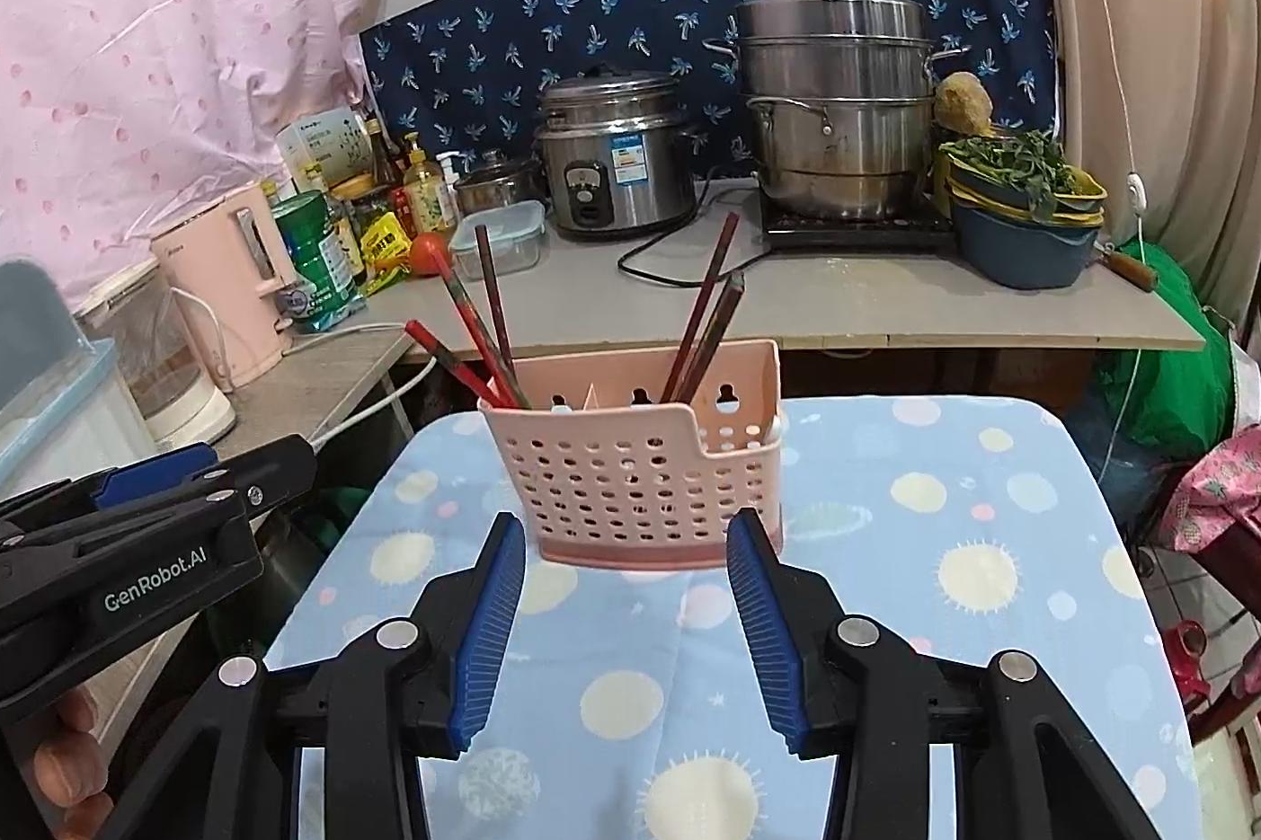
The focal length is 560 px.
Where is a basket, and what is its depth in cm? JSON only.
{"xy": [619, 477], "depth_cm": 34.4}
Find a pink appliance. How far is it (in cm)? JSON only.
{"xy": [225, 258], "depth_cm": 56.5}
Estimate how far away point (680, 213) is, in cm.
86.7
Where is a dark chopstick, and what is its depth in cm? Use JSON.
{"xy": [704, 348], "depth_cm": 28.2}
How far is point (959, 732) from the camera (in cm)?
6.0
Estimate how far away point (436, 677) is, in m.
0.071
